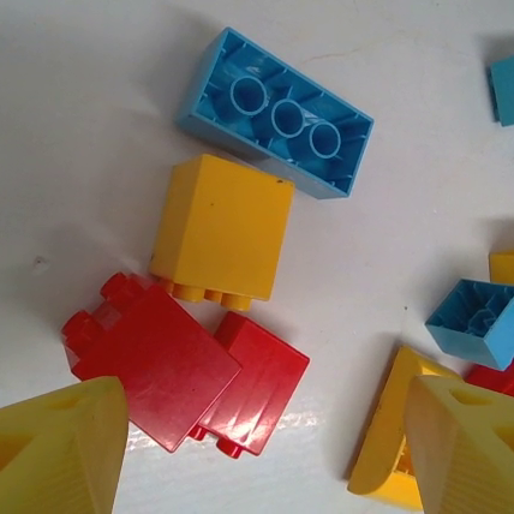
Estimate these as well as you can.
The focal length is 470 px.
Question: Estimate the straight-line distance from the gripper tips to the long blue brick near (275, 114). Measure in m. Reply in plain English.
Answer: From the end effector fingertips to the long blue brick near (275, 114) it is 0.101 m.

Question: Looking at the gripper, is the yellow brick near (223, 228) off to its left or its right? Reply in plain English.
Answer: The yellow brick near (223, 228) is positioned to the gripper's left.

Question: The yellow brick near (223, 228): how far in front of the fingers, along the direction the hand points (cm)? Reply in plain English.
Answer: Ignoring sideways offset, the yellow brick near (223, 228) is ahead of the fingertips along the tool axis by 5.6 cm.

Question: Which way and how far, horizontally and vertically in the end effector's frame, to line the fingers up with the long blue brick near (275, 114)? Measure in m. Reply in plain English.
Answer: Aligning the claw with the long blue brick near (275, 114) in gripper coordinates takes 0.004 m to the right and 0.035 m up.

